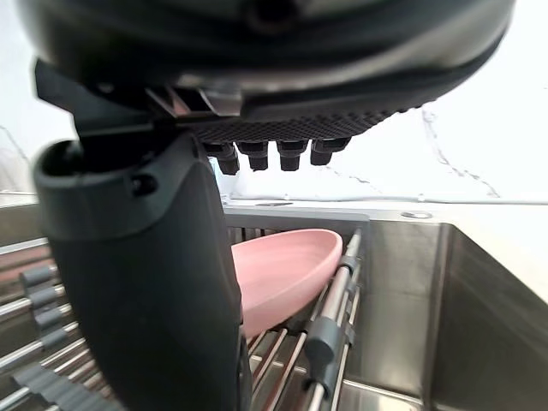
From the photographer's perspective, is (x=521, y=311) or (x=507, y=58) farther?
(x=507, y=58)

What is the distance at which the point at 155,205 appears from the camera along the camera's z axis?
0.05 m

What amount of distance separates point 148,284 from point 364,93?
0.06 metres

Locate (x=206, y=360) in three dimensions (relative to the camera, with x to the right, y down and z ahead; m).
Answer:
(-0.017, 0.036, 0.063)

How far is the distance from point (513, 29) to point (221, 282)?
453 millimetres

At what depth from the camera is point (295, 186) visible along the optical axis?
0.46 meters

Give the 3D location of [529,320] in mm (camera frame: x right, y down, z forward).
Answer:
(145, 63, 145)

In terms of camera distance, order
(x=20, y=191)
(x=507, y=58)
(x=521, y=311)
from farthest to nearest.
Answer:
1. (x=20, y=191)
2. (x=507, y=58)
3. (x=521, y=311)

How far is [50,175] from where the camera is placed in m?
0.04

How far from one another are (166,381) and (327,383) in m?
0.08

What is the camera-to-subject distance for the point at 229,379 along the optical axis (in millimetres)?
71

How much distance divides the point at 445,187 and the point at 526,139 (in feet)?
0.34

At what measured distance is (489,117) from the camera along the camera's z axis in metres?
0.33

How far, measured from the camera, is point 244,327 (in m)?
0.13

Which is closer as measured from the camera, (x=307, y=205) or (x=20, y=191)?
(x=307, y=205)

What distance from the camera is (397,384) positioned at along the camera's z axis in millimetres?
328

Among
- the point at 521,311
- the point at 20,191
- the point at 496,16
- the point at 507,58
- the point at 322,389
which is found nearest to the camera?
the point at 496,16

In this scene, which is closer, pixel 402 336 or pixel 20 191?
pixel 402 336

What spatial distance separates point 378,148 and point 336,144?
313mm

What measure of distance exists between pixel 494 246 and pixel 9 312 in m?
0.38

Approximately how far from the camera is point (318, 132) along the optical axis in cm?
8.0

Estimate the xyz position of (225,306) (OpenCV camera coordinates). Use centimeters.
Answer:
(-1.3, 2.4, 6.6)

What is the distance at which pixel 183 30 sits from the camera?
0.130ft
